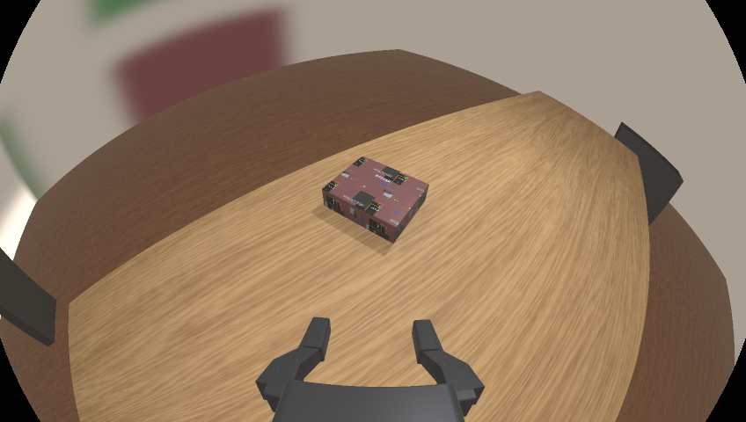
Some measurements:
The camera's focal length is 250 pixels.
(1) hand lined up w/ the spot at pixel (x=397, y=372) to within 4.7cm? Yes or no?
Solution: no
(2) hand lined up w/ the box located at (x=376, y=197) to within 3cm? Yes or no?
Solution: no
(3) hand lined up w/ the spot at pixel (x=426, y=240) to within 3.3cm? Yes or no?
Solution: no
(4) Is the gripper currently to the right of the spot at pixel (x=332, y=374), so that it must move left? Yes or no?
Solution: yes
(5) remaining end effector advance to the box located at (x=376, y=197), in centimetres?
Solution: 21.8cm
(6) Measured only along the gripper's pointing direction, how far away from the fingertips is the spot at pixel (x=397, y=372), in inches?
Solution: 2.2in
